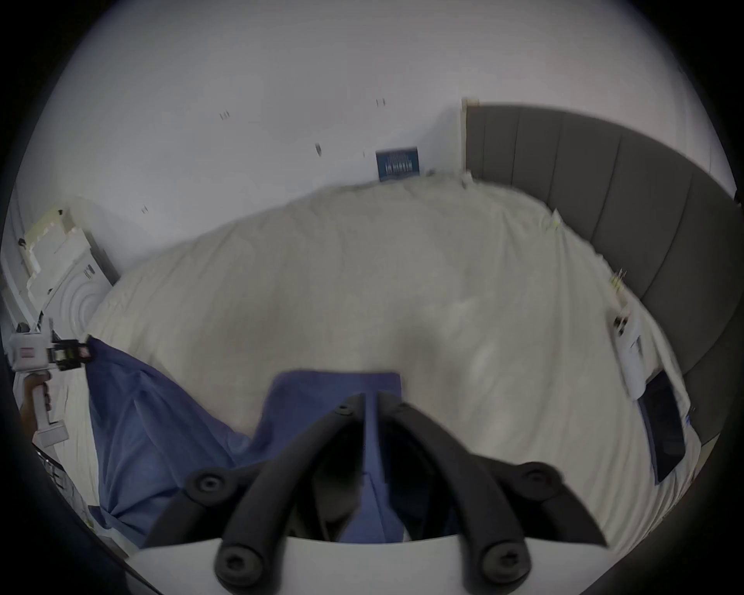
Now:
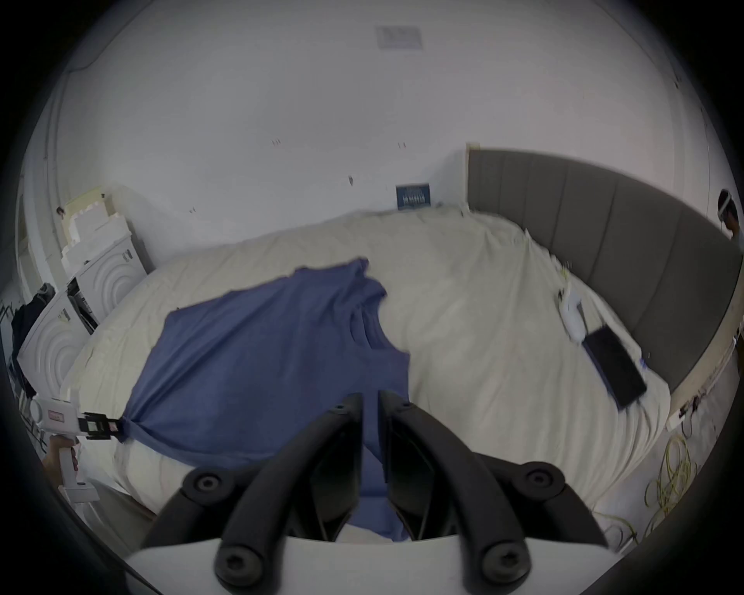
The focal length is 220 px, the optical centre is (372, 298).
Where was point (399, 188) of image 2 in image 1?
[380, 155]
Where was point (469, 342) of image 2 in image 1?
[503, 429]
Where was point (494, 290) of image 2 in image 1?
[534, 317]
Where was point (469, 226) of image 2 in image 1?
[477, 203]
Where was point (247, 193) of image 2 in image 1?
[198, 180]
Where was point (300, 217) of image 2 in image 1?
[262, 200]
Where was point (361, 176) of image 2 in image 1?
[332, 142]
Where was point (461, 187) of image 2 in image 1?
[457, 152]
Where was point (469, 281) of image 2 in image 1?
[495, 301]
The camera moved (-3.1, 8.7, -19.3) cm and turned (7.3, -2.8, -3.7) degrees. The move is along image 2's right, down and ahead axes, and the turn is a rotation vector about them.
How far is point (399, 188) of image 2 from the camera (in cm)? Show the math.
Match in image 1: (380, 155)
Lens distortion: too large to triangulate
Estimated depth ~ 104.5 cm
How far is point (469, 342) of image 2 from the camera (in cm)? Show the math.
Match in image 1: (503, 429)
Lens distortion: too large to triangulate
Estimated depth ~ 33.7 cm
